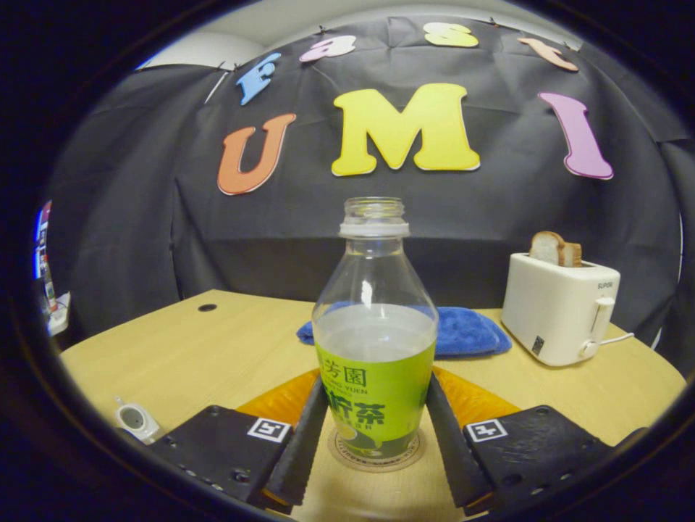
How far is the white toaster located at [559, 308] located from the blue towel located at [468, 330], in cm?
Answer:
15.8 centimetres.
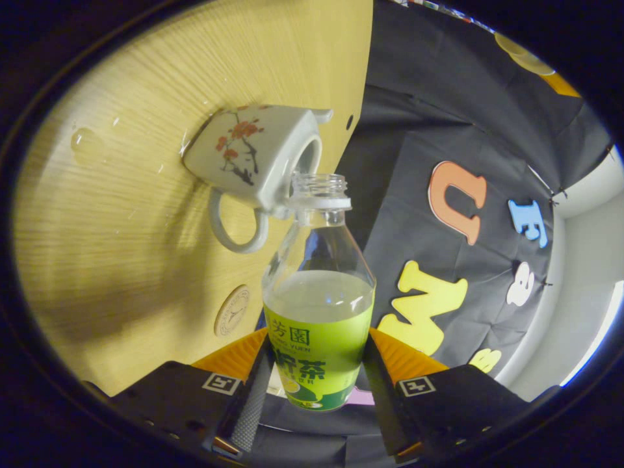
How far is the white teapot located at [248, 156] located from the spot at pixel [425, 203], in cm?
Answer:
71.2 centimetres.
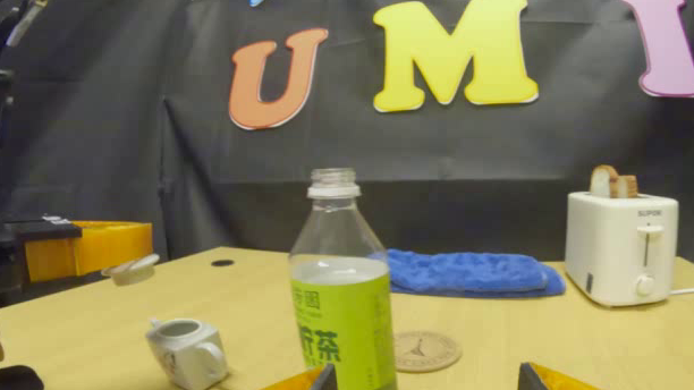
How far is the round coaster located at [426, 352] located from the folded blue towel located at [468, 271], in cm?
Answer:
23.9 centimetres.
